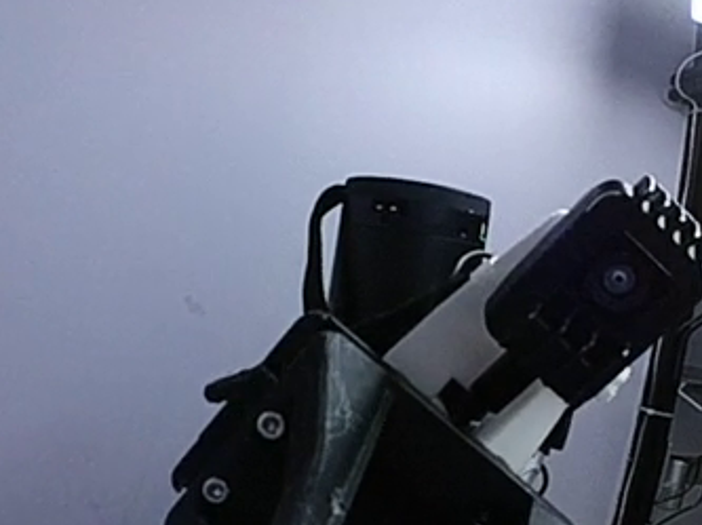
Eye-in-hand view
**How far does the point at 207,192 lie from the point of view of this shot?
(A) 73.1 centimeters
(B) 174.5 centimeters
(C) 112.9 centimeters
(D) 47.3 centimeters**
(A)

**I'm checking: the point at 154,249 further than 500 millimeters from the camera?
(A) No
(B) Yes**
(B)

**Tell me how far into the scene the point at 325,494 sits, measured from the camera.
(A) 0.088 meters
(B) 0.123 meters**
(B)

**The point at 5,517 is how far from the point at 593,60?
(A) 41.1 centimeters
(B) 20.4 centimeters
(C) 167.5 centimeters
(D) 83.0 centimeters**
(D)

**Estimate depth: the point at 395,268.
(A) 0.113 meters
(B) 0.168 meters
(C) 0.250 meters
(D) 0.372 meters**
(C)

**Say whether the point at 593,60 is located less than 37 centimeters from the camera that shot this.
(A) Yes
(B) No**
(B)

